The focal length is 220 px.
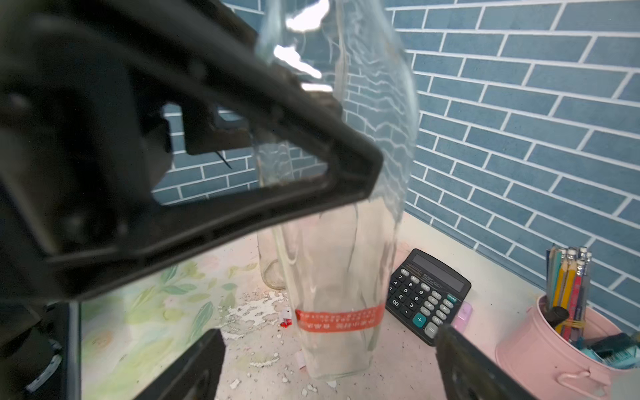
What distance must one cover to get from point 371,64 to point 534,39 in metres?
0.56

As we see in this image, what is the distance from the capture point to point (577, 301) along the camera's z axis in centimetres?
28.5

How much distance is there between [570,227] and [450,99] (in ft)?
1.15

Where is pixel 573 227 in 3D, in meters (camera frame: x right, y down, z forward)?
(0.499, 0.036, 0.447)

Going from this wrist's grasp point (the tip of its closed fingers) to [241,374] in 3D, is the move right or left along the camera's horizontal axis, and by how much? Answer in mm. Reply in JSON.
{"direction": "left", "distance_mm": 113}

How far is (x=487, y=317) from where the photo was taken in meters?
0.42

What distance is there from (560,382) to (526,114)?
43.4 centimetres

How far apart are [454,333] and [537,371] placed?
1.208 ft

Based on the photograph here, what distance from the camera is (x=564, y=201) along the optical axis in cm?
44.7

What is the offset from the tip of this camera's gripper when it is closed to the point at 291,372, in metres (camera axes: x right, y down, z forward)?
(-0.046, 0.165, 0.220)

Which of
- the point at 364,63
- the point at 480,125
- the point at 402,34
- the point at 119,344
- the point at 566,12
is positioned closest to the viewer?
the point at 364,63

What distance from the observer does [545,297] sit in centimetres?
31.8

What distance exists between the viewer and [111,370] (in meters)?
0.30

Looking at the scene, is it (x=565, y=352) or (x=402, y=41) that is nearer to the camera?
(x=565, y=352)

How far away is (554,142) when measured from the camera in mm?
435

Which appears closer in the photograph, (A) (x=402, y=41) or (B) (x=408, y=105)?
(B) (x=408, y=105)

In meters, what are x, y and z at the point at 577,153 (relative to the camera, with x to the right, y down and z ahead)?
(0.474, -0.094, 0.417)

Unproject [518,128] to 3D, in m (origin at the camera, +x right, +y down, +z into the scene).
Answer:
(0.408, -0.154, 0.469)

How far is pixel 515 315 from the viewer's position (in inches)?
16.89

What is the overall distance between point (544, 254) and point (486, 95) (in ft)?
1.14

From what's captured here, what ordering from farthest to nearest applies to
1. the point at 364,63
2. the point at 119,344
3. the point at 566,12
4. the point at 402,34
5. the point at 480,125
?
the point at 402,34 > the point at 480,125 > the point at 566,12 > the point at 119,344 > the point at 364,63

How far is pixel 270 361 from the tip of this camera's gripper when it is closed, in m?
0.29

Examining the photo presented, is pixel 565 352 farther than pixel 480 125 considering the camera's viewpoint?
No

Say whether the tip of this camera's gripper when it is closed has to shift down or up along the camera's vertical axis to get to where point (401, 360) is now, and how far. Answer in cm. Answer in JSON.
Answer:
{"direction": "down", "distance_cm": 16.7}

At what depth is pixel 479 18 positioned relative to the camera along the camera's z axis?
0.47 m

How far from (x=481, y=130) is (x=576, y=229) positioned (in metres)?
0.26

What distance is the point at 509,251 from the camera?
540 millimetres
